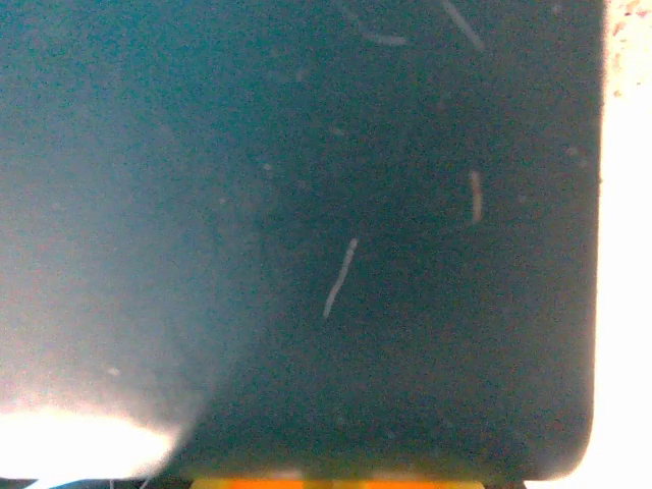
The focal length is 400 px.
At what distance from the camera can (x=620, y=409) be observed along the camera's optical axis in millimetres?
128

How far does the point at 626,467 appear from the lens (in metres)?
0.132

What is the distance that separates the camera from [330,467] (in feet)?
0.188

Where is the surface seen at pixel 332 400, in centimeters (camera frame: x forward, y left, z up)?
(4.5, -0.1, -1.7)

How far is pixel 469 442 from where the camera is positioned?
0.061 meters

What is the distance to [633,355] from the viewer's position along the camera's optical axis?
4.66 inches

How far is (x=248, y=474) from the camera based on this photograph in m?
0.059

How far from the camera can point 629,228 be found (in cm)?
10.8

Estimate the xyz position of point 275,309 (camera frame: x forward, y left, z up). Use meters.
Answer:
(0.043, 0.006, -0.007)

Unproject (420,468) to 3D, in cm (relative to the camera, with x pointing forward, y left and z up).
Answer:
(5.8, -1.4, -3.2)

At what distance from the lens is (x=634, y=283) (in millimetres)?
111

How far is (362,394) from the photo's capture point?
4.4cm
